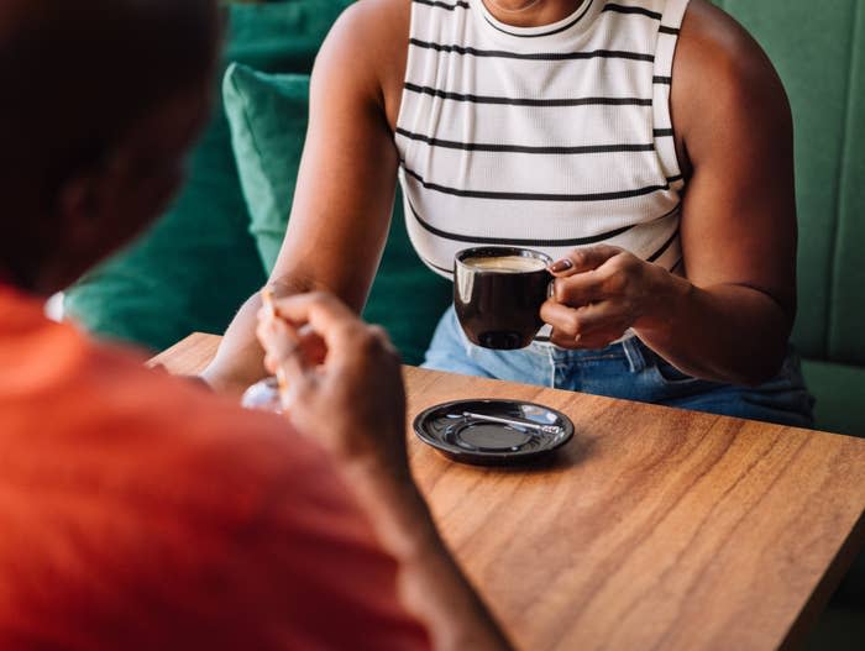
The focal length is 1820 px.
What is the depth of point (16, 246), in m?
1.05
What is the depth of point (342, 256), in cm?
180.4
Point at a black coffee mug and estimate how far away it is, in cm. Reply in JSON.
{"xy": [501, 294], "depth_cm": 156.1}
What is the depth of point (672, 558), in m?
1.40
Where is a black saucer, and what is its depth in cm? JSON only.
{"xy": [493, 431], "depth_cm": 157.9}
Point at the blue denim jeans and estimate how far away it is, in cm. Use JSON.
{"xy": [623, 374], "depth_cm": 185.9}
